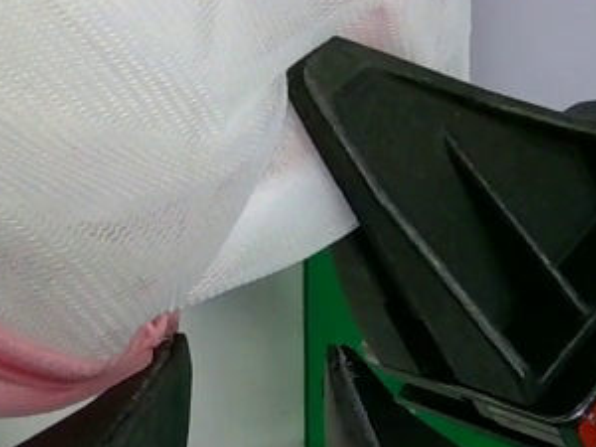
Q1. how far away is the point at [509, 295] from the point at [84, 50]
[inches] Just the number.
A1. 3.8

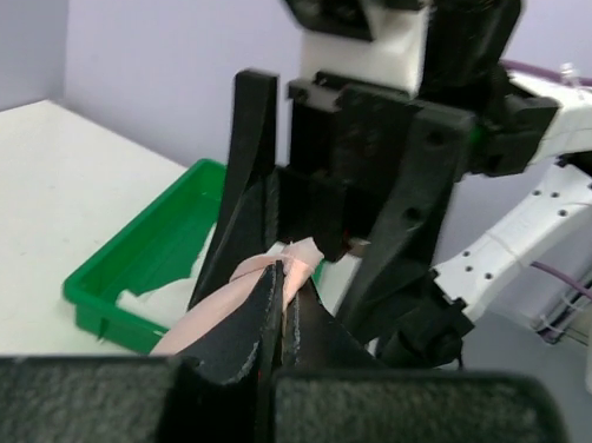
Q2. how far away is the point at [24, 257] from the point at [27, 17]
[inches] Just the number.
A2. 17.2

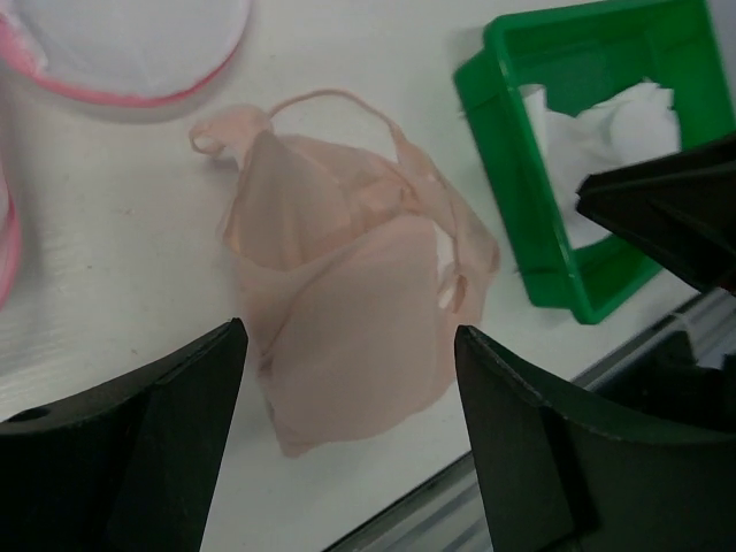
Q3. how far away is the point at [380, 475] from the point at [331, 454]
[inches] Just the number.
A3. 1.7

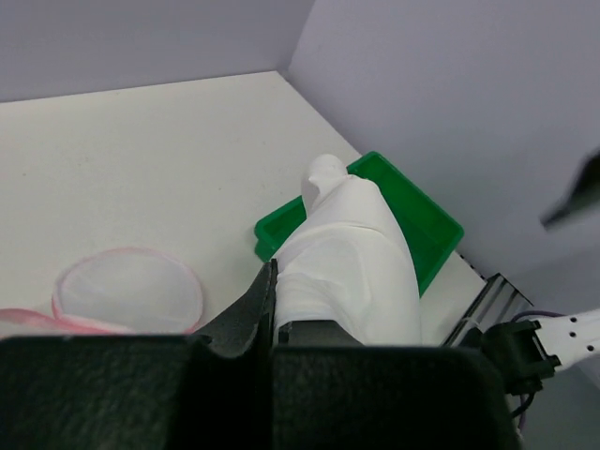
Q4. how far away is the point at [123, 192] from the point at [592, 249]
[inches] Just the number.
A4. 31.0

